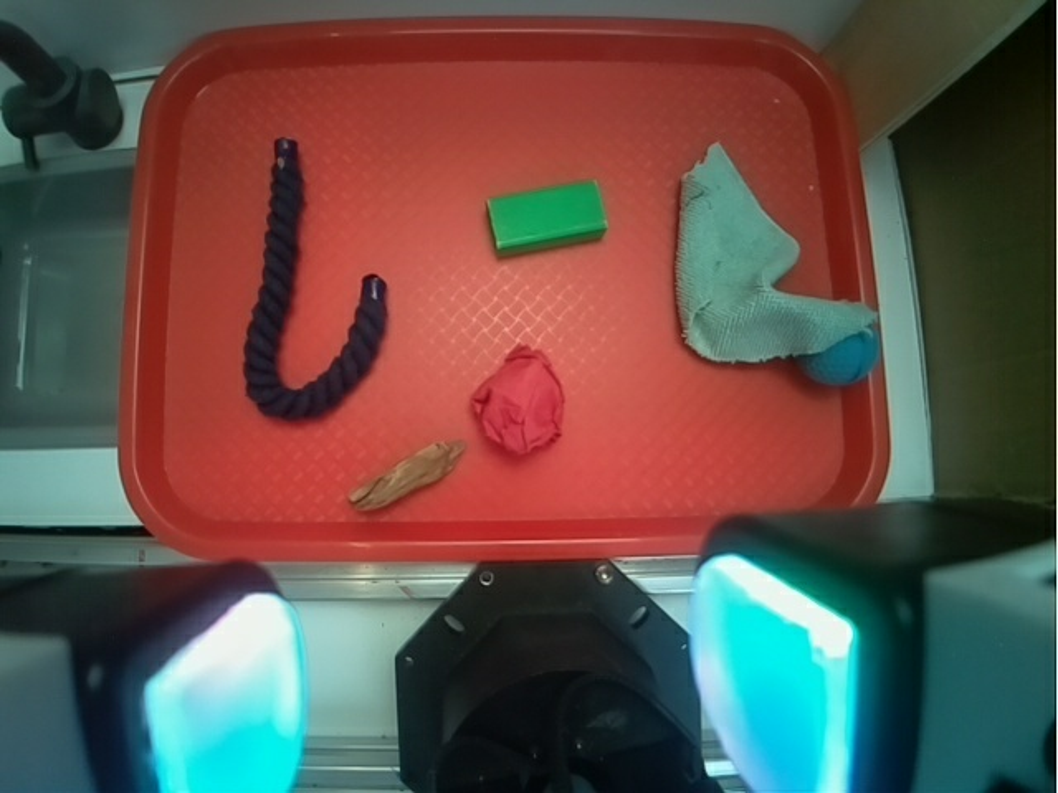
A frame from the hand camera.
how big is the green block lengthwise
(Unit: cm)
=> 6.1 cm
Tell me the distance between the crumpled red paper ball at 519,403 and the green block at 548,217. (Unit: cm)
=> 10.6 cm
How wide do my fingers need to spread to hold the green block? (Unit: cm)
=> 3.1 cm
Tell me how far into the scene the crumpled red paper ball at 519,403 sits, measured from the camera. (Unit: cm)
=> 25.7 cm
Report the depth value at the wood chip. (Unit: cm)
=> 27.4 cm
How long is the blue ball at 842,362, as best you can tell? (Unit: cm)
=> 3.7 cm
So how far away from us is the red tray in this picture? (Unit: cm)
=> 31.2 cm
Could you tell me the width of the crumpled red paper ball at 519,403? (Unit: cm)
=> 4.6 cm
